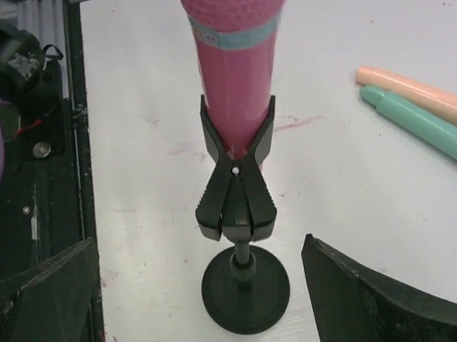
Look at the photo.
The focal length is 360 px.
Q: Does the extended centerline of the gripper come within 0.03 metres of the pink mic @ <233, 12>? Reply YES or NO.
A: NO
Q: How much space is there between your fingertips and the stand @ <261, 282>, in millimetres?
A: 313 millimetres
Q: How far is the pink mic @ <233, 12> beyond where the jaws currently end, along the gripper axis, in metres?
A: 0.043 metres
